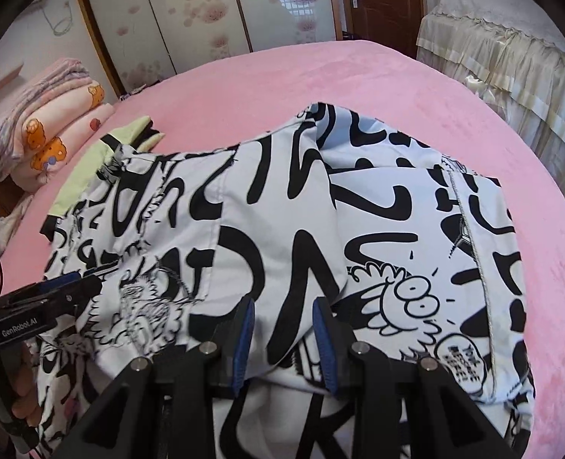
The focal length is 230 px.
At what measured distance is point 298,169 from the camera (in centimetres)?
21.0

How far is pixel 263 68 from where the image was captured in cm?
65.2

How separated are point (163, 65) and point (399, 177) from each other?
7.375 ft

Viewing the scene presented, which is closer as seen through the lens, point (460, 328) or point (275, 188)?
point (460, 328)

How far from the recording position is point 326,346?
0.086 metres

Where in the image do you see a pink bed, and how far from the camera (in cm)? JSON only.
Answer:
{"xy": [320, 87], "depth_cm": 42.8}

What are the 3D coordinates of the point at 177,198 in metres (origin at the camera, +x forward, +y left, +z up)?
(0.213, 0.104, 0.032)

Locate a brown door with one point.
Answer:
(381, 7)

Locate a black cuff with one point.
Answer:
[51,225]

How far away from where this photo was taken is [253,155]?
8.85 inches

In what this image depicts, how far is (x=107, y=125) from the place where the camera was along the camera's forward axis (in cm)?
81.6

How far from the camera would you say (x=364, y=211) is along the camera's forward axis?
0.205 m

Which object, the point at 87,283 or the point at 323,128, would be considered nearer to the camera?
the point at 87,283

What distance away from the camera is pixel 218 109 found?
45.7 centimetres

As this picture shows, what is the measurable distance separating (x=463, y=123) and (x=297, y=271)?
0.394 meters

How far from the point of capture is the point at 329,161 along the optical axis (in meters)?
0.250

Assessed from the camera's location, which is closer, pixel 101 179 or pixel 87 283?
pixel 87 283

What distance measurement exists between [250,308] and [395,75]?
627mm

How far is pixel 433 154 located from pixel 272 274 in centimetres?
23.3

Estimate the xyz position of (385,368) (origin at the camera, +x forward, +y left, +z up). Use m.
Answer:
(0.061, -0.034, -0.046)
